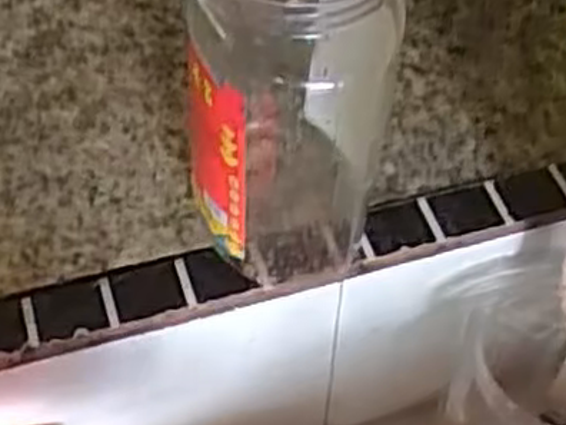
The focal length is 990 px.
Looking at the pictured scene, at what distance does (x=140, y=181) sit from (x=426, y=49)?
195mm

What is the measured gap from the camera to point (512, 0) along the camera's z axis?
63.0 cm

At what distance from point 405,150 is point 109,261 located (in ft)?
0.578

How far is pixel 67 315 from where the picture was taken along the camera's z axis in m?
0.488

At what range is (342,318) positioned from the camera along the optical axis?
1.815ft

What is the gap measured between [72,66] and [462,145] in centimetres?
23.3

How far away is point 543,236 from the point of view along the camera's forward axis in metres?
0.548

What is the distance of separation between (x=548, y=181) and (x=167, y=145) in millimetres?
212

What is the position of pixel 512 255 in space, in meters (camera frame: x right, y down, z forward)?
(0.127, 0.024, 0.553)

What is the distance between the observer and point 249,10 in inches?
14.98

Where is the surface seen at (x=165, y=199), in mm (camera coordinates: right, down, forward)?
(-64, -7, 532)

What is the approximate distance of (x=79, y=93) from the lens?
572mm

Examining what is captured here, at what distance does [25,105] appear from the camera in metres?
0.570

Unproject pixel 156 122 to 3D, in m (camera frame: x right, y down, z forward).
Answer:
(-0.072, -0.051, 0.559)

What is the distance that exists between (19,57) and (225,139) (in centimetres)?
21.6

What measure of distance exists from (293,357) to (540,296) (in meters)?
0.151

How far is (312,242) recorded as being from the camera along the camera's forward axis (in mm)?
490

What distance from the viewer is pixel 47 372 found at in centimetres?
49.9
